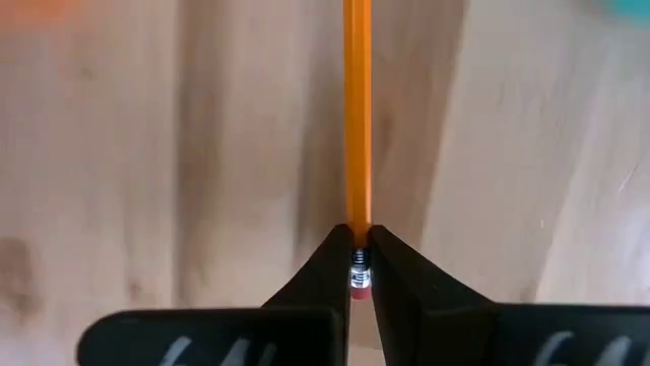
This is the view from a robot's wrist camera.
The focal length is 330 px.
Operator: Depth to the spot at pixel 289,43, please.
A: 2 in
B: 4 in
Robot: B
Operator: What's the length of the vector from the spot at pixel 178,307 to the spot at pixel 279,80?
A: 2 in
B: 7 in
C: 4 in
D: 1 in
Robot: C
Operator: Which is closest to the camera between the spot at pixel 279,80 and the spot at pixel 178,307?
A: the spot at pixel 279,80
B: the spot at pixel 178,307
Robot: A
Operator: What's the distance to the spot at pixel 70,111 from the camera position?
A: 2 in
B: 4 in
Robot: B
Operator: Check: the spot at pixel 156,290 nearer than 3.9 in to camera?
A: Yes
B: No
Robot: B
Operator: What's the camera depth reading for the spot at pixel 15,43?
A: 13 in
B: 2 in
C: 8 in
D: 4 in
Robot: D
